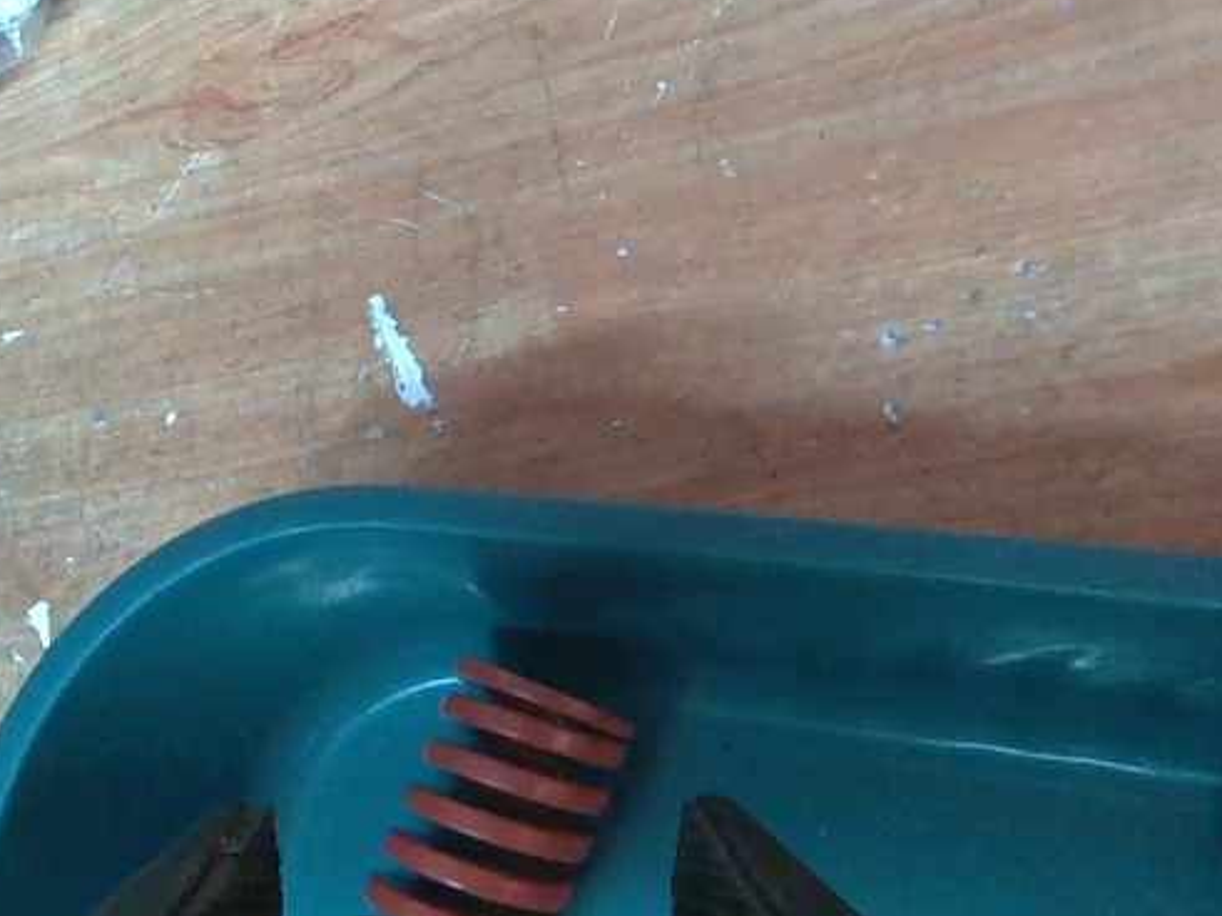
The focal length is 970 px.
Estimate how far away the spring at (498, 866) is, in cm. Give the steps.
True span ≈ 2.5 cm
Opposite edges: (413, 832), (570, 896)
Span in the image = √((570 − 413)² + (896 − 832)²) = 170 px
Depth = focal length × true span ÷ span in the image = 970 × 2.5 ÷ 170 = 14.3 cm
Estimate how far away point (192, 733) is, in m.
0.14
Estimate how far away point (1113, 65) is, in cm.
17.5
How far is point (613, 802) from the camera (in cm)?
16.2
